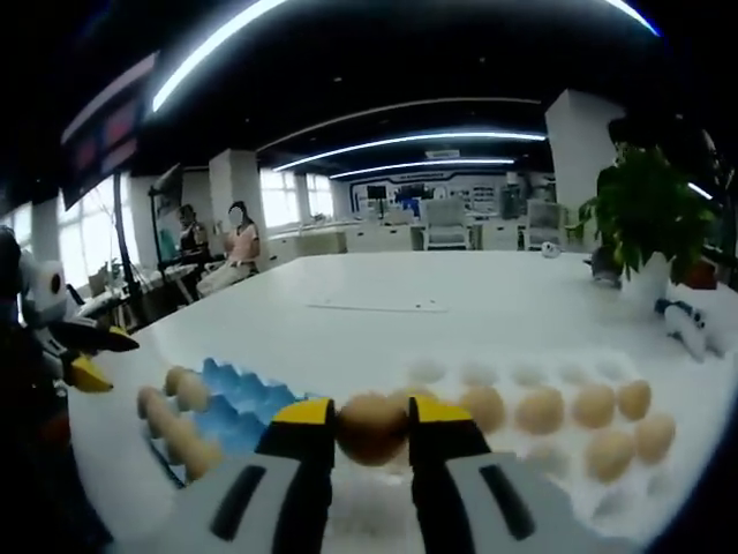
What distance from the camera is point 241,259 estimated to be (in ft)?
6.825

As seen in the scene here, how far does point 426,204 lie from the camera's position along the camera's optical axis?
2359 millimetres

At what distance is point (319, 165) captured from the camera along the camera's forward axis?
570.0 cm

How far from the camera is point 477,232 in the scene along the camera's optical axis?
242.1cm

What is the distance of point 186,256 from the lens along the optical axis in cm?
179.1

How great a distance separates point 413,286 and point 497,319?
0.798ft

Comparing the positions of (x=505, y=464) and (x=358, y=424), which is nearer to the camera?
(x=505, y=464)

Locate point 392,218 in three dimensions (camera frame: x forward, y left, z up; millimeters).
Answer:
(2843, -247, 800)

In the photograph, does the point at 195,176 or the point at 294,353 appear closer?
the point at 294,353

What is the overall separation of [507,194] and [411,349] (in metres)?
3.226

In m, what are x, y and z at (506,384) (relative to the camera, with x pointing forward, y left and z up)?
(0.182, -0.122, -0.091)

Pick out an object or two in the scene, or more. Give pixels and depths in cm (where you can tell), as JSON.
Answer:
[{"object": "white tray", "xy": [542, 462]}, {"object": "blue egg tray", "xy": [236, 410], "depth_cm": 18.1}]

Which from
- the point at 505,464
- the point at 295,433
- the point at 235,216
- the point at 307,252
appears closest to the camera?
the point at 505,464

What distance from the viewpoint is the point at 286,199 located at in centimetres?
562.5

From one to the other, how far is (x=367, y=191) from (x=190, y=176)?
4.075 metres

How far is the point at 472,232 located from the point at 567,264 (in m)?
1.959

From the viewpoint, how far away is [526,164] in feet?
16.157

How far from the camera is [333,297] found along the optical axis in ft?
1.854
